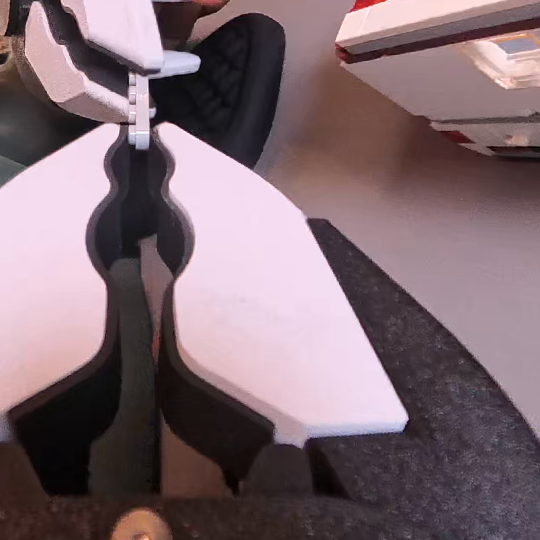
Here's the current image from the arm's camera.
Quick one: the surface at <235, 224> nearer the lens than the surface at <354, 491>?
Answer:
no
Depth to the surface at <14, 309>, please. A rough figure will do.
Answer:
0.07 metres
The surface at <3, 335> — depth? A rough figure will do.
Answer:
0.07 metres
